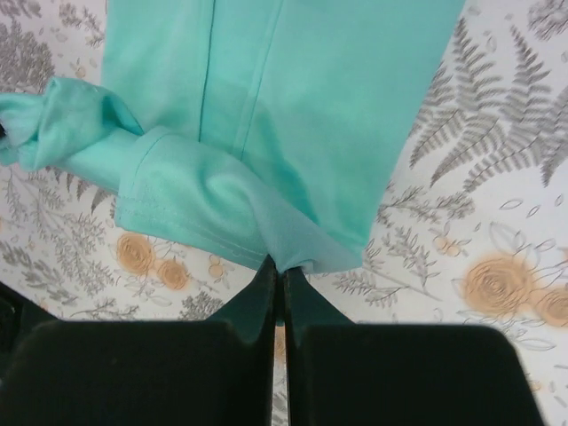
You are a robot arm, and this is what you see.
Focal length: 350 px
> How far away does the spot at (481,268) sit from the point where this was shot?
Approximately 24 cm.
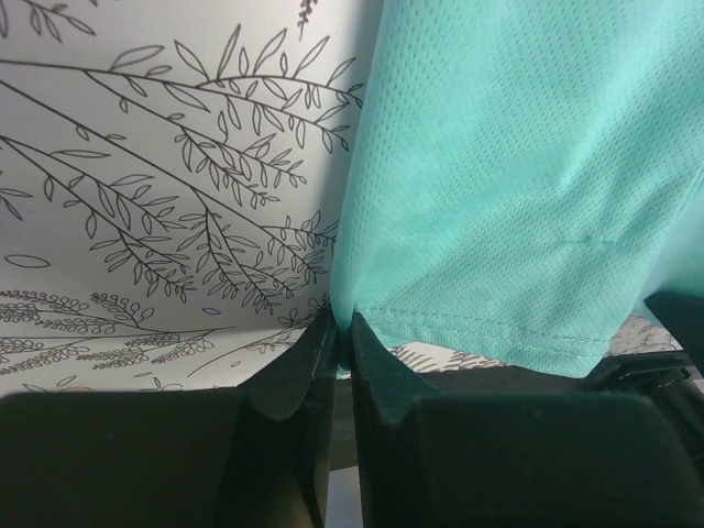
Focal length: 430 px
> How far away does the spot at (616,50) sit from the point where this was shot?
Approximately 10 cm.
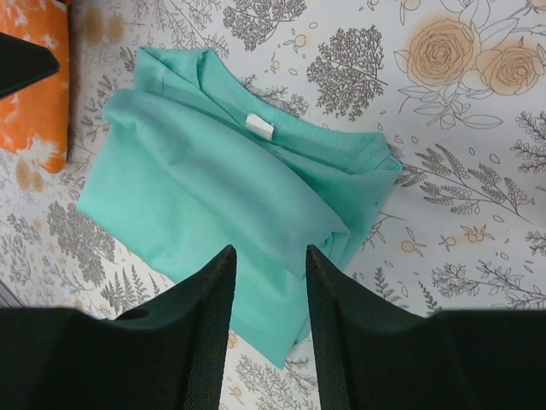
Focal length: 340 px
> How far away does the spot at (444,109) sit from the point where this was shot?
Approximately 21 cm.
